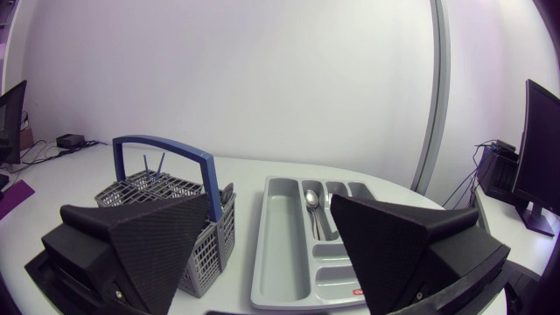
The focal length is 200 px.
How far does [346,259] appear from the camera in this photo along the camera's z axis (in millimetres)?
307

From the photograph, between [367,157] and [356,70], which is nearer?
[356,70]

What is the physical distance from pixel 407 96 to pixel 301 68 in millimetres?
492

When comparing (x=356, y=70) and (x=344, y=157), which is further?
(x=344, y=157)

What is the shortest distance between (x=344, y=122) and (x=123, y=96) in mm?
1014

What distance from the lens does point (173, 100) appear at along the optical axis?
0.747 meters

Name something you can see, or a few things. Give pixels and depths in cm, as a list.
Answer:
- organizer (284,241): 37.1 cm
- basket (211,245): 23.2 cm

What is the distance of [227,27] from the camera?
0.657m

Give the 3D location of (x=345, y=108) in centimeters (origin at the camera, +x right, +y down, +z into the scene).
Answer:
(29.0, -15.3, 74.4)

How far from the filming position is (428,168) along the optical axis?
54.3 cm

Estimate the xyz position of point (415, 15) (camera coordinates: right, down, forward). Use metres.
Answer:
(0.668, -0.618, 0.588)

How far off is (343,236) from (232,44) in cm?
76.1

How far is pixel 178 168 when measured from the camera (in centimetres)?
66.1

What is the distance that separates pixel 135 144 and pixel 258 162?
0.623 meters

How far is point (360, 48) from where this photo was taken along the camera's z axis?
26.25 inches

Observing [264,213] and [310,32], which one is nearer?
[264,213]

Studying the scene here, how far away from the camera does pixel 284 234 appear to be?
38.9cm

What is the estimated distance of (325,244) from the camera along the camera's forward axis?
308 mm
